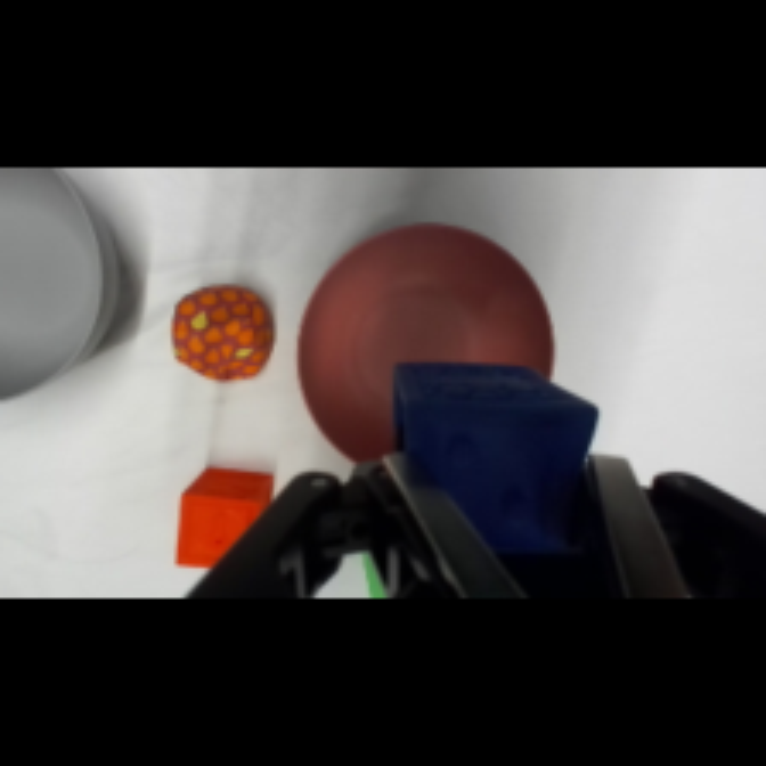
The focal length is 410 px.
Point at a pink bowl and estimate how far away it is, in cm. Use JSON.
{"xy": [429, 333], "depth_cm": 32.9}
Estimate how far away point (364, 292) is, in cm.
31.0
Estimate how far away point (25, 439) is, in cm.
32.5
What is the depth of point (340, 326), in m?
0.310
